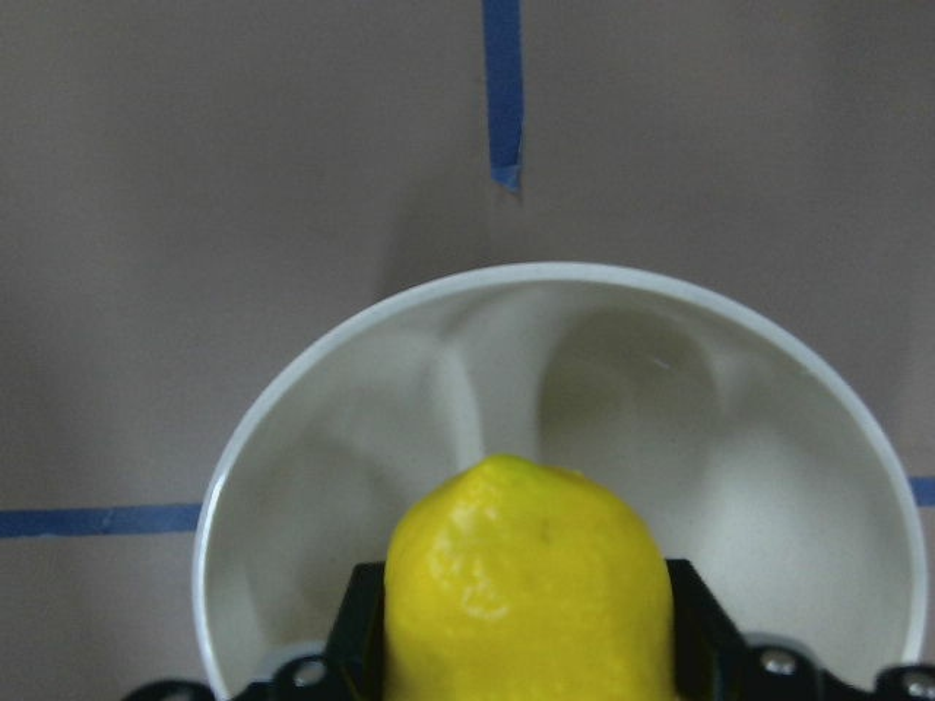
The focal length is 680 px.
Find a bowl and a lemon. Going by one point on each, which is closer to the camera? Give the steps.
Bowl: at (640, 380), depth ≈ 20.1 cm
Lemon: at (528, 583), depth ≈ 12.5 cm
Depths: 12.5 < 20.1
Closer: lemon
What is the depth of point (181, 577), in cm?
23.0
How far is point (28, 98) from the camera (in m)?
0.195
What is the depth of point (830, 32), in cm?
17.7
